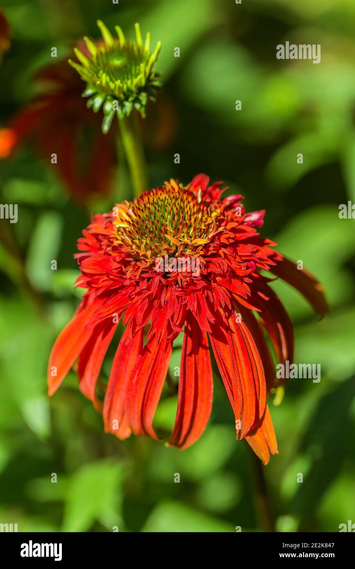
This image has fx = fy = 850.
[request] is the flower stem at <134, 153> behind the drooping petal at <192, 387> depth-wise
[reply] yep
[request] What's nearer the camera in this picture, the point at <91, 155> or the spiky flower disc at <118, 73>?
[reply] the spiky flower disc at <118, 73>
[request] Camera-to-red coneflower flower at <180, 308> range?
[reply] 0.240 m
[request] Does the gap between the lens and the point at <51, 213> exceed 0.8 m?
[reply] nope
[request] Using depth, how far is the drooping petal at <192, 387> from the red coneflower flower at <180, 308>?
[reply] 0.023 m
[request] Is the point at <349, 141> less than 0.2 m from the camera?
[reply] nope
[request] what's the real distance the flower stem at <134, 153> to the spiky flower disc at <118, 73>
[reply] 0.030 m
